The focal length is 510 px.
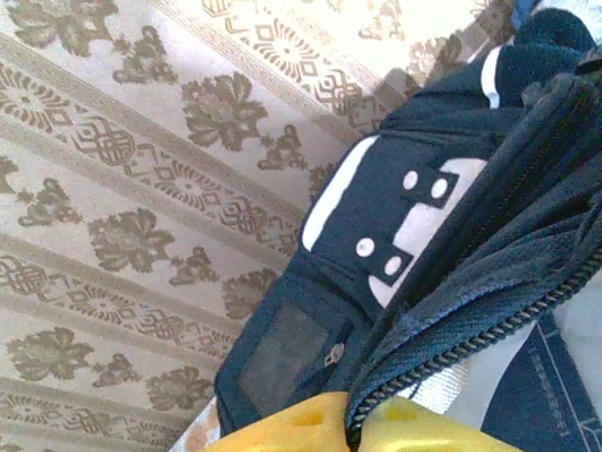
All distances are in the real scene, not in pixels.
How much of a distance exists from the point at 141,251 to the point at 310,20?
0.25m

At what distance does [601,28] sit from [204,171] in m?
0.34

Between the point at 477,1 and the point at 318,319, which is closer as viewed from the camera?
the point at 318,319

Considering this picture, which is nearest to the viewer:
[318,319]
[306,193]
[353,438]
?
[353,438]

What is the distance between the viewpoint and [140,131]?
418 millimetres

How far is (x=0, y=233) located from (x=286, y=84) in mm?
259

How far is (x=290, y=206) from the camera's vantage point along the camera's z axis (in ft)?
1.61

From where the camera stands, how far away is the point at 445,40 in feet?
1.48

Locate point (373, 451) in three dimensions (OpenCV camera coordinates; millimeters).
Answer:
(10, 30, 68)

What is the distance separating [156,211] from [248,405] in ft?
0.60

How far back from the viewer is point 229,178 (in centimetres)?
46.0

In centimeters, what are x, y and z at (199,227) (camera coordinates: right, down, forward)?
(-9.1, 0.1, 47.6)

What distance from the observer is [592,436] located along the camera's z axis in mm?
263

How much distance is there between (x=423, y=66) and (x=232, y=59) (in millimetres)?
172

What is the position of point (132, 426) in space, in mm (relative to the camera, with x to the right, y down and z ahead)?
(-184, 220, 577)

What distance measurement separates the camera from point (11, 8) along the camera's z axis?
1.160 ft

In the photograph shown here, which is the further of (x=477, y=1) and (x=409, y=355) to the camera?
(x=477, y=1)

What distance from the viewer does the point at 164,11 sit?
1.243 ft

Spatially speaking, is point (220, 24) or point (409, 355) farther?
point (220, 24)

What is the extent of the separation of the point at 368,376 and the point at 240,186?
39.5 centimetres

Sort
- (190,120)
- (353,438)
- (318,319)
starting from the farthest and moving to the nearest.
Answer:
(190,120)
(318,319)
(353,438)

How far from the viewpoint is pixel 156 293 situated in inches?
19.63

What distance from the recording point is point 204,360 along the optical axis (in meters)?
0.56
